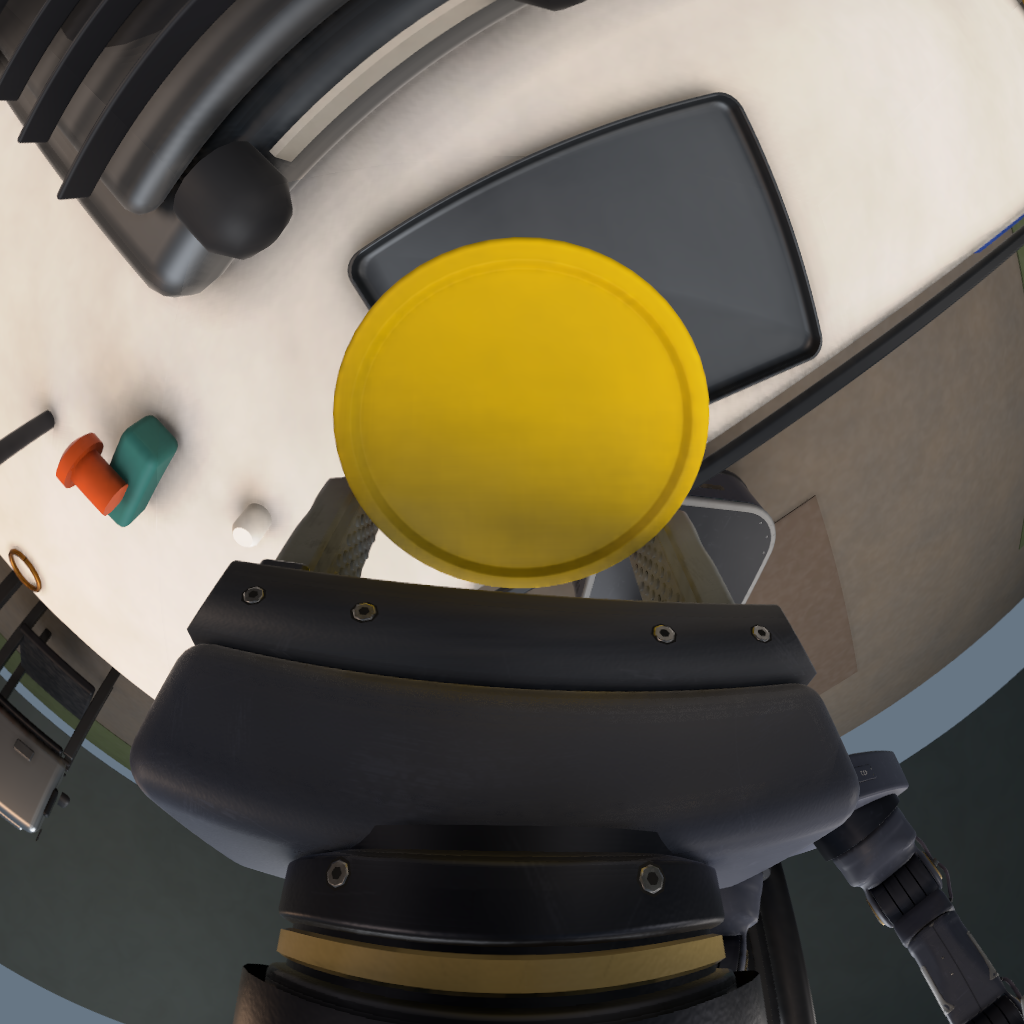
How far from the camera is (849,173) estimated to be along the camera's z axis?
0.199m

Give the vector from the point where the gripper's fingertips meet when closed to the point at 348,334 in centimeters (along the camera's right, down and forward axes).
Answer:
(-11.1, -10.9, 11.7)

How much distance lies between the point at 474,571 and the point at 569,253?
87mm

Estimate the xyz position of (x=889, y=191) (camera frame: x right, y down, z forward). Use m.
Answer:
(0.293, -0.249, 0.199)

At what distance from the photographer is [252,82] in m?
0.124

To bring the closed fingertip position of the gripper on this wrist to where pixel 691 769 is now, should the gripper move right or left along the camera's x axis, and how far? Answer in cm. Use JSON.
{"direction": "right", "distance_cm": 2.5}

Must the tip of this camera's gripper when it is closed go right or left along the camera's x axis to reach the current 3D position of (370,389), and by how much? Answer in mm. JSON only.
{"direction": "left", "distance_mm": 32}

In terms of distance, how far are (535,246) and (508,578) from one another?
3.46 inches

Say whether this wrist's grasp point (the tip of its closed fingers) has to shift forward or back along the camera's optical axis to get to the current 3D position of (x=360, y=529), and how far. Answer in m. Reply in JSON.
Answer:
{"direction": "back", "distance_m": 0.043}

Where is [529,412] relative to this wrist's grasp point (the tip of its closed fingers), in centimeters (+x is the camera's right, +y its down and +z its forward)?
(0.6, -1.1, -5.9)

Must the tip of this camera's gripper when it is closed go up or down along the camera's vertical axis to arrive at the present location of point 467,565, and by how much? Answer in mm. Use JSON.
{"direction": "down", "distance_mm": 28}

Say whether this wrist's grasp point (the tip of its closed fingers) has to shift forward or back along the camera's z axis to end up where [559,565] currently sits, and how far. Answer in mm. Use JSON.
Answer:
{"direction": "back", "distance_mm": 35}

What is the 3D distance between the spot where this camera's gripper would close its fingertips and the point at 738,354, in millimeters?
226

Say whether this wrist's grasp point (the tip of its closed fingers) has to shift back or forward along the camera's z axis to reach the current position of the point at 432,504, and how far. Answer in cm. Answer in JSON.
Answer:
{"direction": "back", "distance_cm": 4.5}

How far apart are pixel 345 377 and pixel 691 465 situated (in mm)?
88

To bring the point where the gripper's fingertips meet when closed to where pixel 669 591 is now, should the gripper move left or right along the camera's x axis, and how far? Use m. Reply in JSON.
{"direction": "right", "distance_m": 0.041}

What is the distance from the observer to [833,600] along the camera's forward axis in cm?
148.0

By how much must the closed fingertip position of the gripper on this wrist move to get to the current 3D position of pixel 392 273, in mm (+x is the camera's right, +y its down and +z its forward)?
(-75, -140, 93)

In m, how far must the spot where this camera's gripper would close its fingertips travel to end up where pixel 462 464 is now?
0.052

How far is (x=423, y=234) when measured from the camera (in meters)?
0.244
